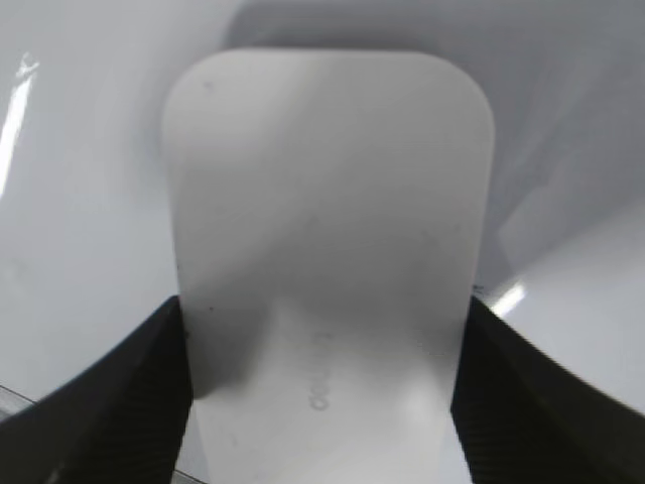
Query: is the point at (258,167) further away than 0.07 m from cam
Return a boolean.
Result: True
